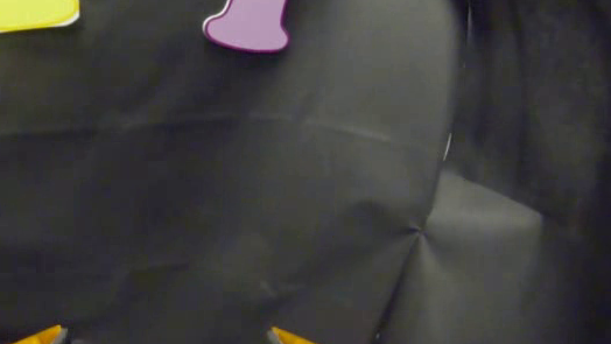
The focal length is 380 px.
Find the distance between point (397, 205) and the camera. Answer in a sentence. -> Point (397, 205) lies at roughly 63.9 cm from the camera.
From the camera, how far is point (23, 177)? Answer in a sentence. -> In camera coordinates, point (23, 177) has a depth of 46.2 cm.
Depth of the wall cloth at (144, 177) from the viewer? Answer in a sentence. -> The wall cloth at (144, 177) lies at roughly 56.5 cm from the camera.
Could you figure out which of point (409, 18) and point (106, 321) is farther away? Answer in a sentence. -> Between point (409, 18) and point (106, 321), the greater distance from the camera belongs to point (106, 321).
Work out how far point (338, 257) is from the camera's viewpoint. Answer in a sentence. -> Point (338, 257) is at a depth of 69.7 cm.
